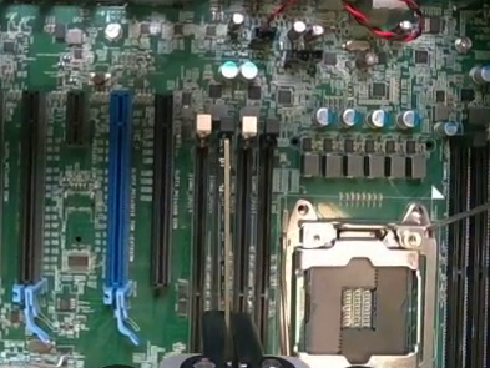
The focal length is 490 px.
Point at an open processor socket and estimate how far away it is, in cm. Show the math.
Position in the image: (362, 292)
Edge pixels: (283, 290), (436, 296)
Size in pixels = sqrt((436 - 283)^2 + (296 - 290)^2) = 153 px
True size: about 7.5 cm
Depth = focal length * true size / size in pixels = 490 * 7.5 / 153 = 24.0 cm
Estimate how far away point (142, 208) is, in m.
0.235
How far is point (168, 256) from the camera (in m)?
0.233
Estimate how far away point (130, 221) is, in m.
0.235
